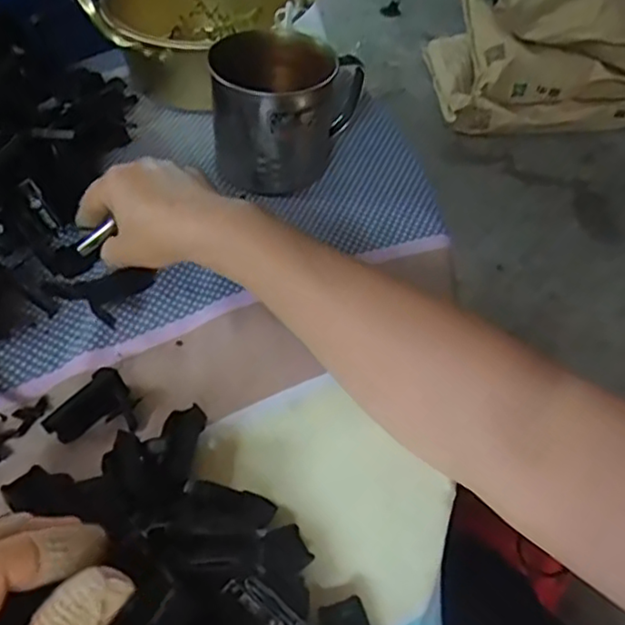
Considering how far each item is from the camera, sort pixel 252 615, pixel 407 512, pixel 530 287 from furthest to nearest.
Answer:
pixel 530 287
pixel 407 512
pixel 252 615

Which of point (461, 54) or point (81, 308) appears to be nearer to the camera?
point (81, 308)

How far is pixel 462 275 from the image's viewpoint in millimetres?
1634

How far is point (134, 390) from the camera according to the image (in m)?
0.39

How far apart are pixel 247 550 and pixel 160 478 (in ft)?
0.24

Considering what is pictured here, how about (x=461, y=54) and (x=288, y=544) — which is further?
(x=461, y=54)

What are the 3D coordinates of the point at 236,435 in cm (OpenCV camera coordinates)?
(-4.2, 6.8, 36.8)

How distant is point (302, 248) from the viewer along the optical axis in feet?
1.22

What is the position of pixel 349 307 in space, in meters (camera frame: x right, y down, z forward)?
(0.020, -0.003, 0.358)

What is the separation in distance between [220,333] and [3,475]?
0.14 metres

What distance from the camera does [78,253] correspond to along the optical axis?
18.05 inches

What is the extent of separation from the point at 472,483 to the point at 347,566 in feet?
0.26

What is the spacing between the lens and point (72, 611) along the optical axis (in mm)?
199

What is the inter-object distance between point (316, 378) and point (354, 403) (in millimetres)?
26

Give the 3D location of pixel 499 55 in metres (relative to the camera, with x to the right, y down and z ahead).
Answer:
(0.558, -0.767, 1.981)

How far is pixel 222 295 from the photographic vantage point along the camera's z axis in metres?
0.44

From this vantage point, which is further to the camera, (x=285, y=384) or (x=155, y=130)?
(x=155, y=130)

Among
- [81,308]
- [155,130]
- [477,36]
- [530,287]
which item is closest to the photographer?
[81,308]

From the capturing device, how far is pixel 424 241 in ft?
1.60

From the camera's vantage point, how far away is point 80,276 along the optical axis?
0.46 m

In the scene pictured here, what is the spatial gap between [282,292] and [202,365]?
7.0cm

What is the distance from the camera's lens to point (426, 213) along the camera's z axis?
506mm

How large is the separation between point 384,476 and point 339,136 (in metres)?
0.29
